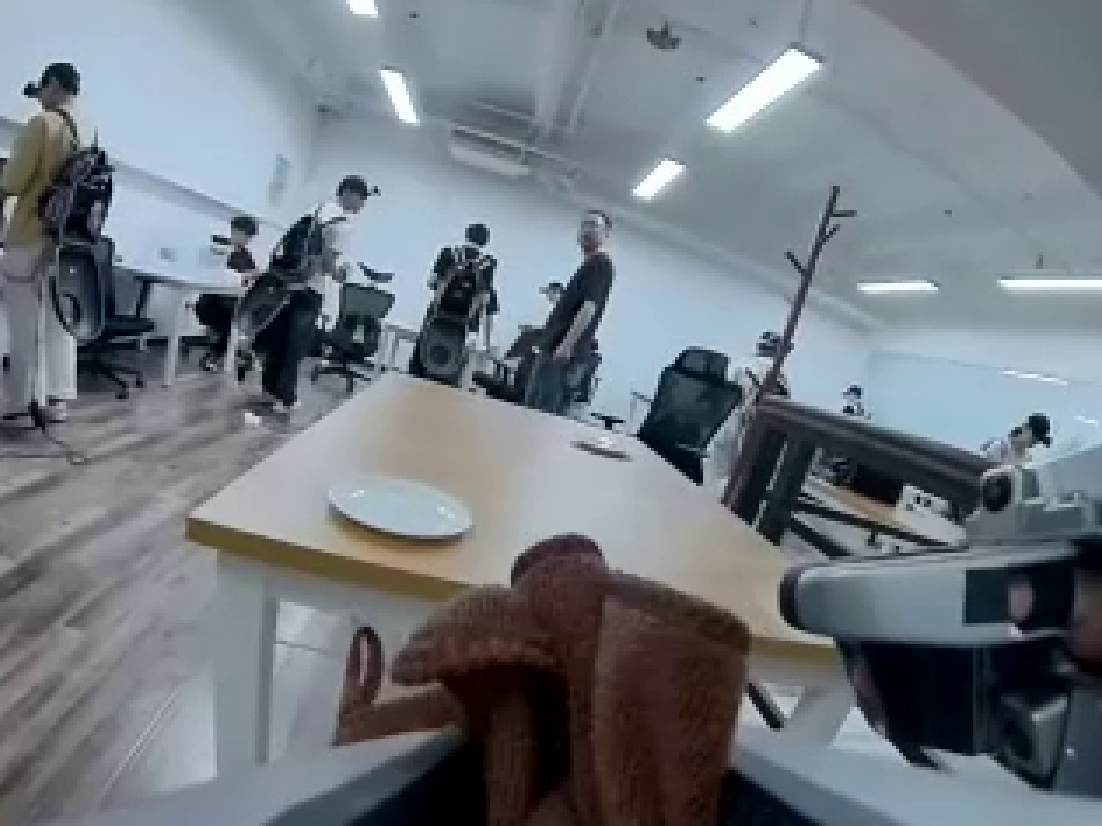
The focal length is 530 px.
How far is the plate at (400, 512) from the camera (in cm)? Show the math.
Real span: about 15.9 cm
Opposite edges: (326, 496), (471, 520)
Span in pixels = sqrt((471 - 326)^2 + (520 - 496)^2) = 147 px
Depth = focal length * real span / span in pixels = 530 * 15.9 / 147 = 57.3 cm
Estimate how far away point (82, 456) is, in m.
1.833
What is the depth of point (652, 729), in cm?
8.1
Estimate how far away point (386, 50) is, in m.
4.002
